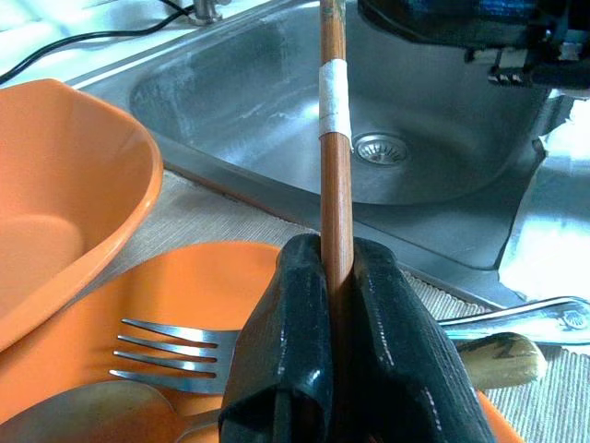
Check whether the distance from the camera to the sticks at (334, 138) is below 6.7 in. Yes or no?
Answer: yes
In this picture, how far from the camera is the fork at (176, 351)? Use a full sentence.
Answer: The image puts the fork at (176, 351) at a depth of 5.6 in.
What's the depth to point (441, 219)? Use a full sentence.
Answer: From the viewpoint of this photo, point (441, 219) is 8.1 in away.
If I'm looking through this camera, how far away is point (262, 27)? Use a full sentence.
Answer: The image puts point (262, 27) at a depth of 19.9 in.
